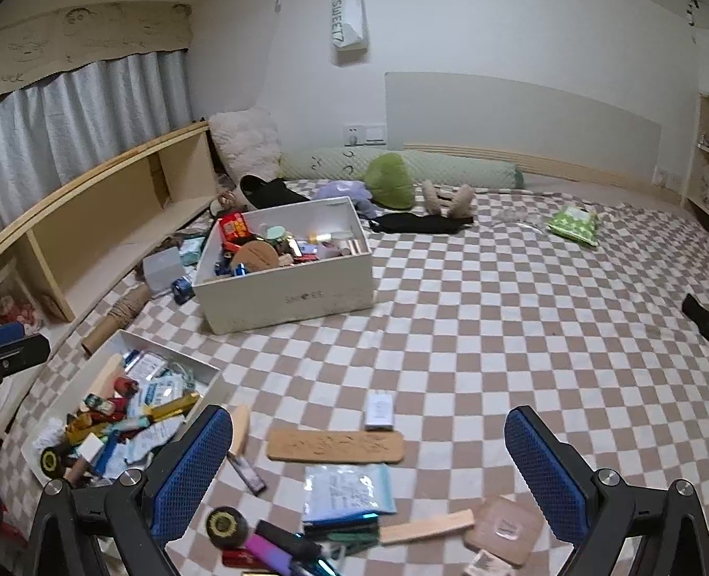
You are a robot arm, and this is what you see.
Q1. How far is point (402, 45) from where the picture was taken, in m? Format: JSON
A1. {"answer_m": 0.922}

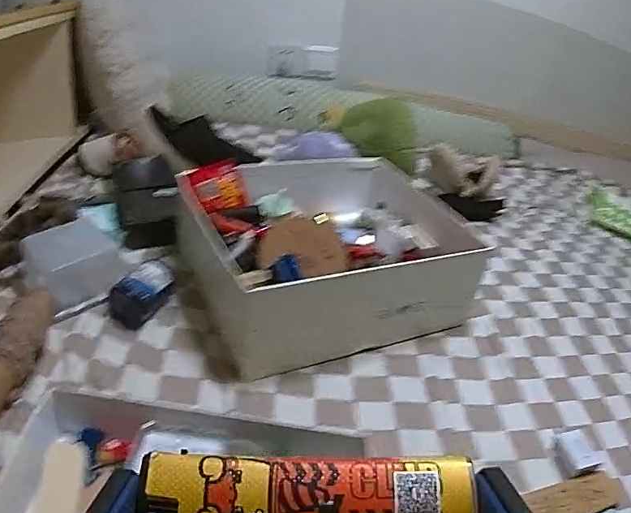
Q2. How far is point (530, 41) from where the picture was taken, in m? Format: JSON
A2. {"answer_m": 1.206}

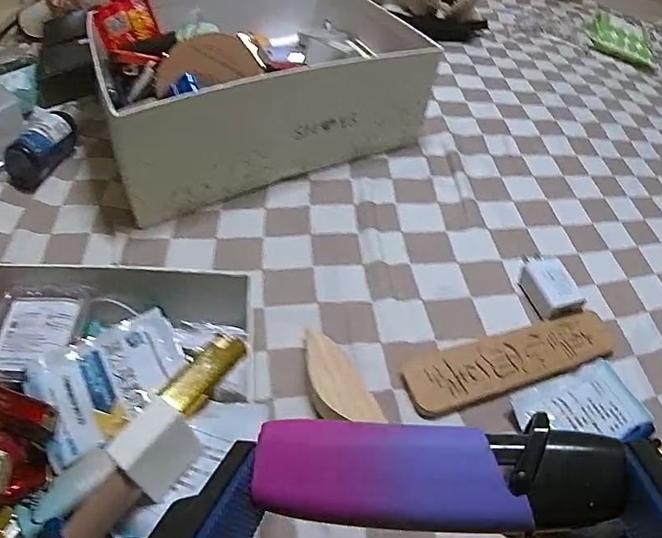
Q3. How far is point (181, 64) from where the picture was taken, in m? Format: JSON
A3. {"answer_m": 0.423}

